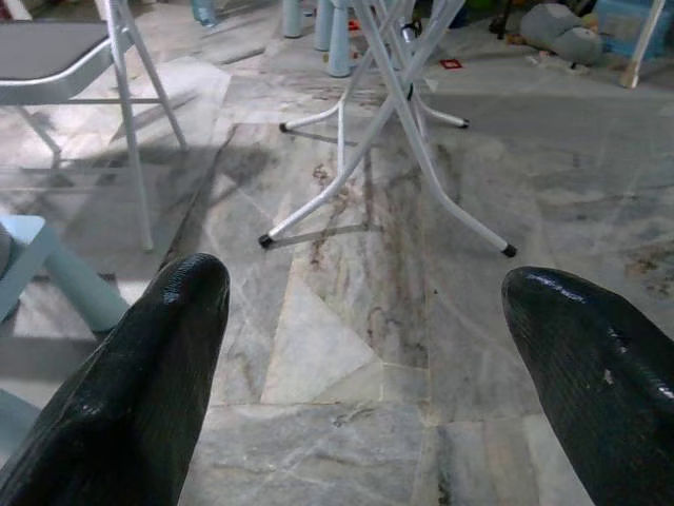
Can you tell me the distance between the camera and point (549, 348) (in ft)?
0.27

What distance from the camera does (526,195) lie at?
3.750ft

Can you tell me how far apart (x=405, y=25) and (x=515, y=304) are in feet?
3.13

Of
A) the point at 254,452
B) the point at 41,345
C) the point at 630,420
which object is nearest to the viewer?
the point at 630,420

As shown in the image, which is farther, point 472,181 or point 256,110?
point 256,110

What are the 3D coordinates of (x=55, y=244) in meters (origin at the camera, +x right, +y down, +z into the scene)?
(-0.483, -0.018, 0.716)

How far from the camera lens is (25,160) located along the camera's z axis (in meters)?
1.21

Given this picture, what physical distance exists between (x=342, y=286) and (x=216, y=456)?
0.41 meters

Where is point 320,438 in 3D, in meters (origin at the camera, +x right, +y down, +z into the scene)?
(-0.038, 0.318, 0.745)

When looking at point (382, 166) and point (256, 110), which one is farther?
point (256, 110)

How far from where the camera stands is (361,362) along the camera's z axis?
83.6 centimetres

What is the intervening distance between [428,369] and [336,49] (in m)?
1.19

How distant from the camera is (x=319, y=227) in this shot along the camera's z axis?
106.1cm

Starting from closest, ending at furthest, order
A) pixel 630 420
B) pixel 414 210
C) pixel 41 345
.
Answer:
pixel 630 420 < pixel 41 345 < pixel 414 210

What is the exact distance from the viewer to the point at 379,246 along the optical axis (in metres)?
1.02

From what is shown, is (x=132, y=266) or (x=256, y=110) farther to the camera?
(x=256, y=110)

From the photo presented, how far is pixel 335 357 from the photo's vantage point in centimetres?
84.0

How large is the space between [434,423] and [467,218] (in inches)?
17.79

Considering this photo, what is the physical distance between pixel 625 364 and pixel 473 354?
834 mm

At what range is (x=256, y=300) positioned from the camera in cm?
92.0

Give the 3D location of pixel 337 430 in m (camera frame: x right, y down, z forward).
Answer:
(-0.009, 0.309, 0.755)

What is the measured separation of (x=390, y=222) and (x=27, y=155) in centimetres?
106.3

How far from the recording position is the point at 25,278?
65.9cm
